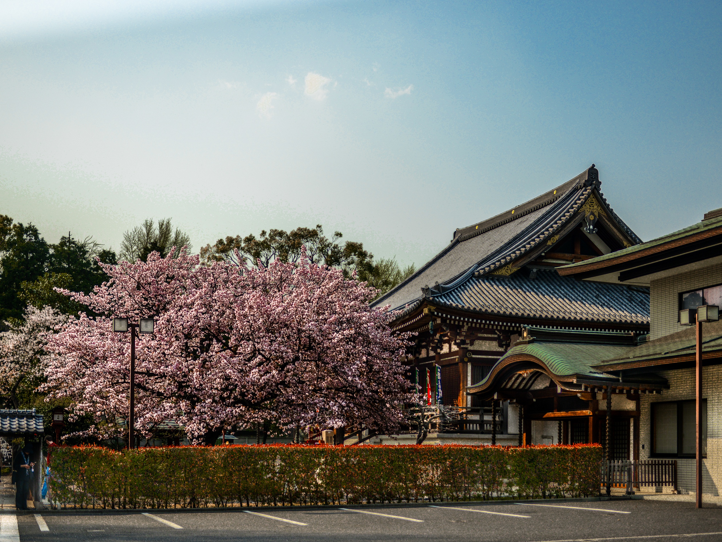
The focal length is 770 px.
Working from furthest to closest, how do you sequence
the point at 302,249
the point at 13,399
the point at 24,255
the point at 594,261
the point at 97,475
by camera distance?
the point at 24,255 > the point at 13,399 > the point at 302,249 > the point at 594,261 > the point at 97,475

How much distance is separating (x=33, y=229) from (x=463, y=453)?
197 feet

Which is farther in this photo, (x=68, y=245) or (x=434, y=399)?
(x=68, y=245)

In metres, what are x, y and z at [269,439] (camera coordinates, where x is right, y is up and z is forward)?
(-6.53, -12.04, 55.42)

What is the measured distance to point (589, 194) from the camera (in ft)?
120

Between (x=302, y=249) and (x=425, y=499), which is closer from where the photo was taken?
(x=425, y=499)

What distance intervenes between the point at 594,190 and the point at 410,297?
11.7 m

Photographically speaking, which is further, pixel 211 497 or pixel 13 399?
pixel 13 399

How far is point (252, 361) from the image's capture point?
24.7 meters

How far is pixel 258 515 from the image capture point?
55.6ft

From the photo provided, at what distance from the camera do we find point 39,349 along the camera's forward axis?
49.5 m

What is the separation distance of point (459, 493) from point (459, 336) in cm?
1298

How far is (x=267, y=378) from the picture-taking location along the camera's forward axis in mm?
24174

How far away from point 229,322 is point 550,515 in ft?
42.7

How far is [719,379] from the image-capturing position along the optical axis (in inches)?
766

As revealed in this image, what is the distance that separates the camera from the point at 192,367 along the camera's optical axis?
82.8 feet

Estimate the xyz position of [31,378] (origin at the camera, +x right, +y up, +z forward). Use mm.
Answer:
(-19957, -6489, 47293)

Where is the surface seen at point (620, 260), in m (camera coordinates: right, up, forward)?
(7.49, 0.29, 22.27)

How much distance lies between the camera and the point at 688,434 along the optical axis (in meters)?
20.7

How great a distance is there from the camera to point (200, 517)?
16.7 metres

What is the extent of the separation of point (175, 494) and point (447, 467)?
272 inches

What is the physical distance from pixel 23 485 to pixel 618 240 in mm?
28549

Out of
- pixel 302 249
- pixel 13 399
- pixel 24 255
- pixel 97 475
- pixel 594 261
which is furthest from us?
pixel 24 255
